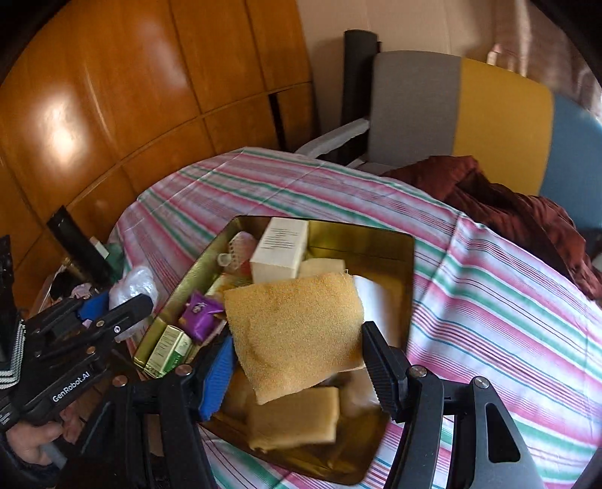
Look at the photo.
From the camera's point of view, which is nearer: the spot at (218, 88) or the spot at (173, 343)? Return JSON.
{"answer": "spot at (173, 343)"}
From the camera's point of view, is the spot at (189, 111) or the spot at (330, 88) farther away? Return JSON.
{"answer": "spot at (330, 88)"}
Depth comparison between the spot at (289, 372) and the spot at (374, 300): which is farther? Return JSON.
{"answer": "spot at (374, 300)"}
Please determine how far apart the spot at (218, 88) and the spot at (289, 372) are. Give it in centimeters. Return JSON.
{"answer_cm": 107.8}
Distance from the spot at (119, 308) to the spot at (189, 111) (centimeters)? Return JSON.
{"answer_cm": 92.1}
what depth is the spot at (119, 308) at
Give it in centimeters. Return JSON.
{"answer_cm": 12.6}
